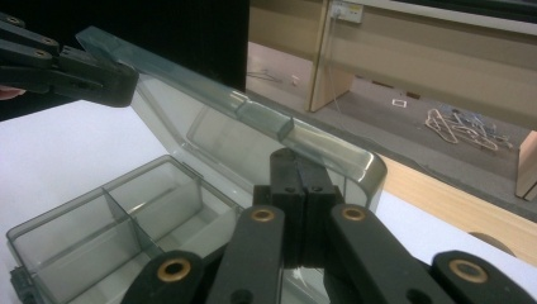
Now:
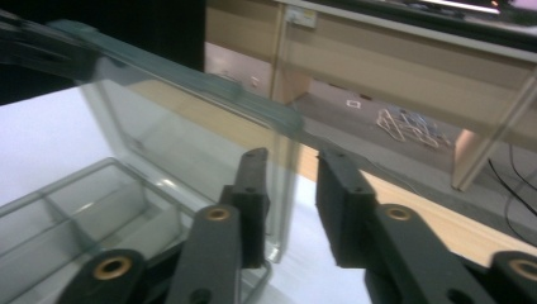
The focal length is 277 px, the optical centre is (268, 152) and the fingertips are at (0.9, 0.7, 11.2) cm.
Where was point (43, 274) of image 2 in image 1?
[106, 271]
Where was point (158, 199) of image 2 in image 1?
[214, 199]
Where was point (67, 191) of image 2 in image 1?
[127, 188]
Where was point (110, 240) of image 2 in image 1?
[166, 239]
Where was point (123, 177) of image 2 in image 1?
[179, 175]
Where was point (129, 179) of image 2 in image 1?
[185, 177]
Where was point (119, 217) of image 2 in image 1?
[176, 216]
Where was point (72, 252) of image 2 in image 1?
[132, 251]
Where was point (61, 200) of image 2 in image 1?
[121, 197]
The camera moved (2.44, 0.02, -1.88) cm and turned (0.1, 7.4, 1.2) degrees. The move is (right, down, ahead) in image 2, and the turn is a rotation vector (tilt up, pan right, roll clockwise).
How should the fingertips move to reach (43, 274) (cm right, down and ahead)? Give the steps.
In image 1: (106, 271)
Lens distortion: small
With the camera's turn undone = (106, 271) rotated by (-0.1, -7.4, -1.2) degrees = (56, 286)
Disparity in x = 56 − 43 = 13 px
Pixels from centre = 56 − 268 = -212 px
Depth = (focal length × move right − pixels from centre × move ahead) / disparity = (277 × 2.44 − (-212) × (-1.88)) / 13 = (675.88 − 398.56) / 13 = 277.32 / 13 = 21.3 cm
Right of the camera ≈ -17.5 cm
Down from the camera ≈ 9.5 cm
Offset = (right, down, depth) − fingertips = (-17.5, 9.5, 21.3) − (0.9, 0.7, 11.2) = (-18.4, 8.8, 10.1) cm
Between the fingers? no
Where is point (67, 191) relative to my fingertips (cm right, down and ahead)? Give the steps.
In image 1: (127, 188)
Lens distortion: small, but the shift is too small to rely on once the turn is undone
Estimated depth ≈ 24.0 cm
Right of the camera ≈ -17.6 cm
Down from the camera ≈ 3.5 cm
Offset = (right, down, depth) − fingertips = (-17.6, 3.5, 24.0) − (0.9, 0.7, 11.2) = (-18.5, 2.8, 12.8) cm
Between the fingers? no
